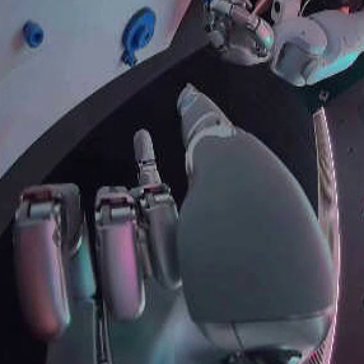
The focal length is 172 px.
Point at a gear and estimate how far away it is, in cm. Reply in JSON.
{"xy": [138, 35], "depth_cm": 21.0}
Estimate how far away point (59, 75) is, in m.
0.147
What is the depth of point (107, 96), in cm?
30.5
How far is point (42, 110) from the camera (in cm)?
15.2
